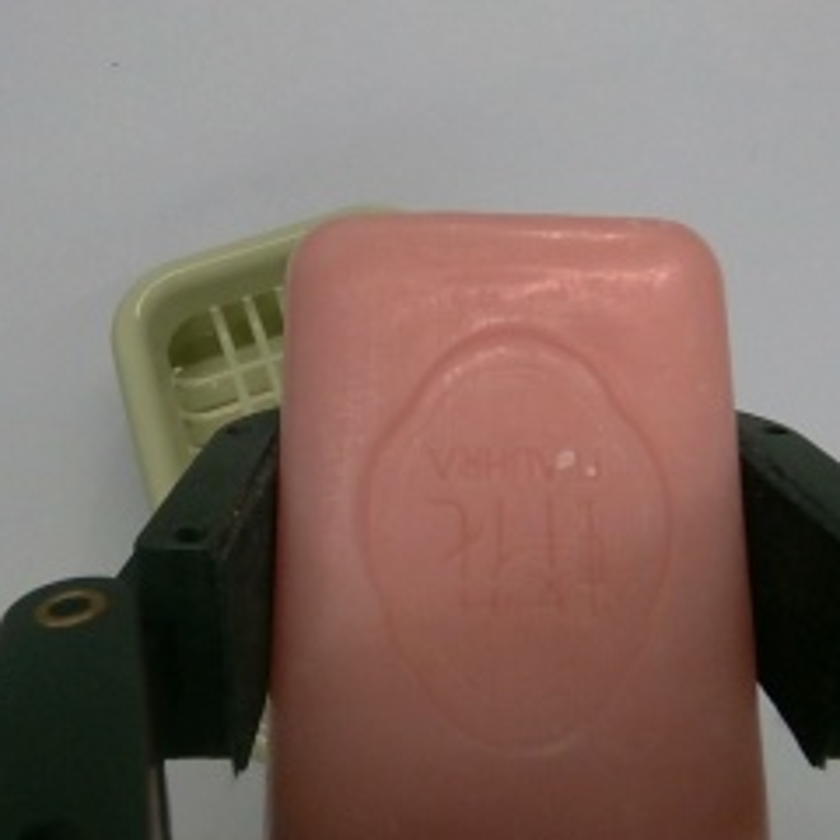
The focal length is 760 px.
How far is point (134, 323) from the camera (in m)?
0.180
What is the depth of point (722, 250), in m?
0.229
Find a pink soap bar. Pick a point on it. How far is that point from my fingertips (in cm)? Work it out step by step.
Where the fingertips would meet: pixel (481, 470), depth ≈ 11.4 cm
Pink soap bar: pixel (516, 673), depth ≈ 7.1 cm
Forward = object depth − fingertip depth = 7.1 − 11.4 = -4.3 cm
Right of the fingertips ≈ 0.0 cm
Down from the fingertips ≈ 1.6 cm
Straight-line distance = √(forward² + right² + down²) = √((-4.3)² + 0.0² + 1.6²) = 4.6 cm
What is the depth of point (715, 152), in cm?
24.3
